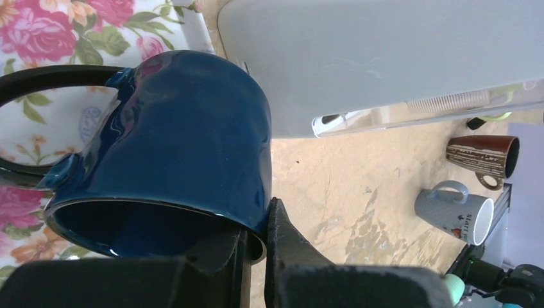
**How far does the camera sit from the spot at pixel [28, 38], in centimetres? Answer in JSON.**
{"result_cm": 14.0}

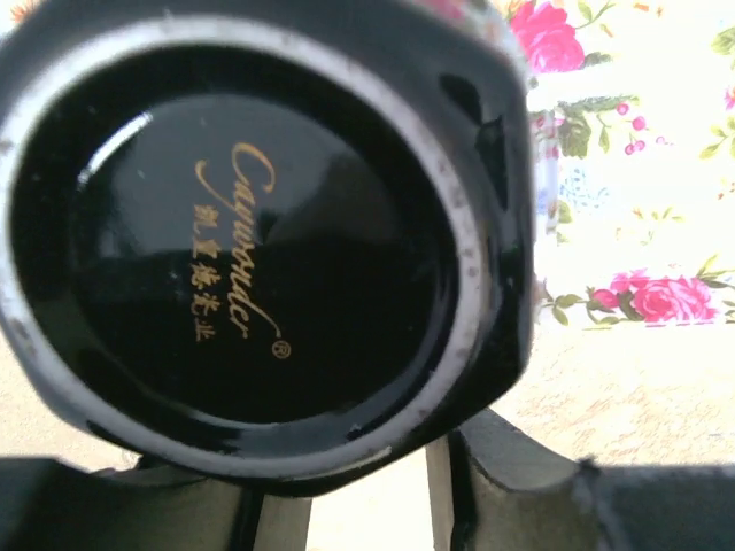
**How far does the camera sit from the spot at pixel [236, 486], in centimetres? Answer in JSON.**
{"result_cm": 6.8}

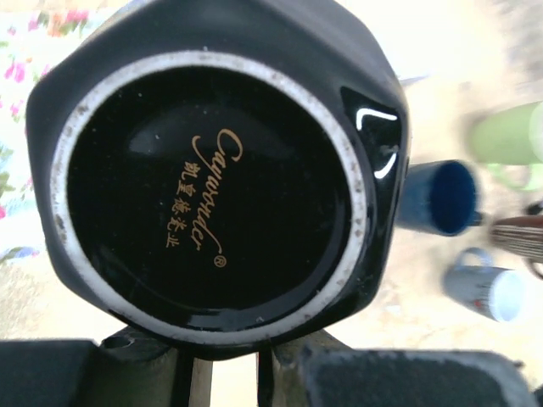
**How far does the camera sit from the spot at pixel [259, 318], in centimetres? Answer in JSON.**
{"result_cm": 7.2}

